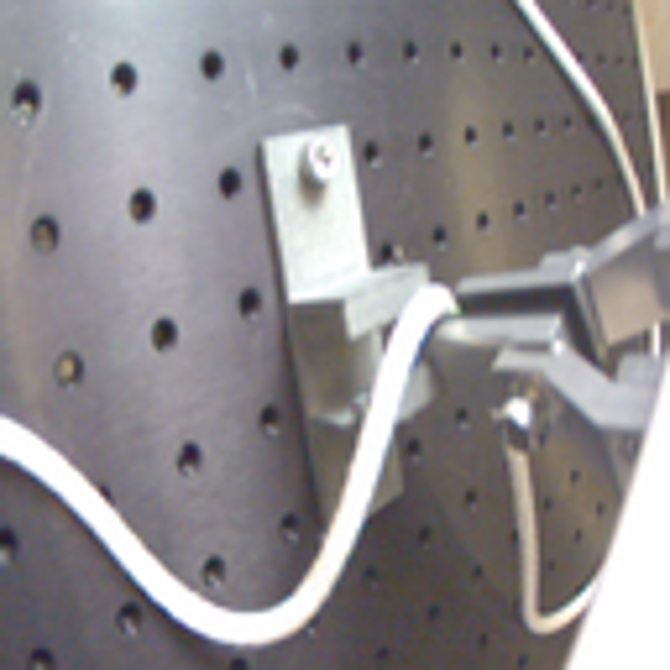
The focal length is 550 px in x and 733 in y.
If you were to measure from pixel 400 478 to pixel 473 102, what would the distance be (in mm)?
108

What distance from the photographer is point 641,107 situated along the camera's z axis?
295 mm

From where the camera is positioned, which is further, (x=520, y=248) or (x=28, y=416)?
(x=520, y=248)

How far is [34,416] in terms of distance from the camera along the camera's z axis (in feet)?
0.37

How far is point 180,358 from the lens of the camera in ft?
0.44

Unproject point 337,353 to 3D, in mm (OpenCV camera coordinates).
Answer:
(-1, 3, 156)

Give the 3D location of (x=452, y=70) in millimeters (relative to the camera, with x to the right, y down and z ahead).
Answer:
(41, -74, 189)

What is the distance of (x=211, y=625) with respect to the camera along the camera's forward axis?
0.419ft

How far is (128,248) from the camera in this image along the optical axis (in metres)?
0.12

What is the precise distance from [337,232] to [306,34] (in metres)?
0.05

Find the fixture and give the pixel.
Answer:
(332, 280)

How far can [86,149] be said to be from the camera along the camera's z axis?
11.8cm

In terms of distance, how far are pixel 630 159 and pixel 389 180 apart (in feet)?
0.64

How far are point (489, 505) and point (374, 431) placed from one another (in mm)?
99

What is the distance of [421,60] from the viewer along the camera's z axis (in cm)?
18.0

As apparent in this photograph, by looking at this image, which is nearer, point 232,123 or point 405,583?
point 232,123

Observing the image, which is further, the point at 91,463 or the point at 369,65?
the point at 369,65

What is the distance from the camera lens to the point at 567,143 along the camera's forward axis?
0.778ft

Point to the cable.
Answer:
(379, 421)
